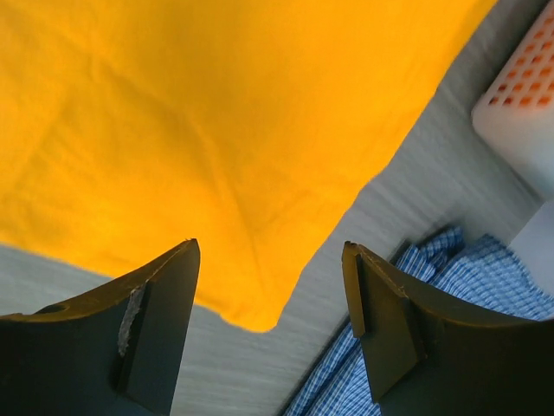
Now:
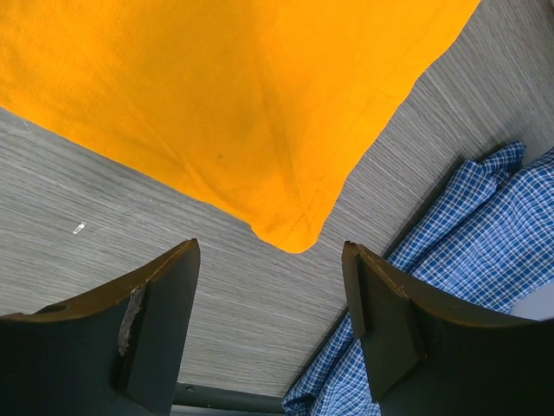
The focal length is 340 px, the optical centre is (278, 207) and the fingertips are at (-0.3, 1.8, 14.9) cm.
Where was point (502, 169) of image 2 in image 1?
[442, 252]
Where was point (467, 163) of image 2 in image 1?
[410, 249]
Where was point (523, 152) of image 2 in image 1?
[460, 236]
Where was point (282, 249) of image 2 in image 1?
[249, 329]
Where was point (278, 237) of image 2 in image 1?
[244, 320]
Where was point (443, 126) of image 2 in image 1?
[388, 219]
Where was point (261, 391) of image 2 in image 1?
out of view
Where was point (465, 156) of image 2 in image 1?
[411, 240]
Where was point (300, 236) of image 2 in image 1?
[264, 318]
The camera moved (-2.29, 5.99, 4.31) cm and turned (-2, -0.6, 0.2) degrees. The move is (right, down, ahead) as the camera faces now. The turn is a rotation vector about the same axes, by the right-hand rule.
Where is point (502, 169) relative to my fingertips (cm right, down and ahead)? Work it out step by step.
Match in image 1: (442, 252)
Lens distortion: small
With the camera's turn undone = (442, 252) rotated by (2, 0.6, -0.2) degrees = (446, 240)
Disparity in y = 240 − 169 = 71 px
Pixels from centre = 240 − 207 = 33 px
Depth = (focal length × move down − pixels from centre × move ahead) / disparity = (340 × 5.99 − 33 × 4.31) / 71 = (2036.6 − 142.23) / 71 = 1894.37 / 71 = 26.7 cm
Right of the camera ≈ 17.8 cm
Down from the camera ≈ -3.0 cm
From the fingertips = (right, down, depth) − fingertips = (17.8, -3.0, 26.7) − (-0.3, 1.8, 14.9) = (18.1, -4.8, 11.8) cm
Between the fingers? no
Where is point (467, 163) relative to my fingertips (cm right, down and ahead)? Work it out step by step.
Match in image 1: (410, 249)
Lens distortion: small
With the camera's turn undone = (410, 249) rotated by (2, 0.6, -0.2) degrees = (414, 237)
Disparity in y = 237 − 163 = 74 px
Pixels from centre = 237 − 207 = 30 px
Depth = (focal length × move down − pixels from centre × move ahead) / disparity = (340 × 5.99 − 30 × 4.31) / 74 = (2036.6 − 129.3) / 74 = 1907.3 / 74 = 25.8 cm
Right of the camera ≈ 14.5 cm
Down from the camera ≈ -3.4 cm
From the fingertips = (right, down, depth) − fingertips = (14.5, -3.4, 25.8) − (-0.3, 1.8, 14.9) = (14.8, -5.2, 10.9) cm
Between the fingers? no
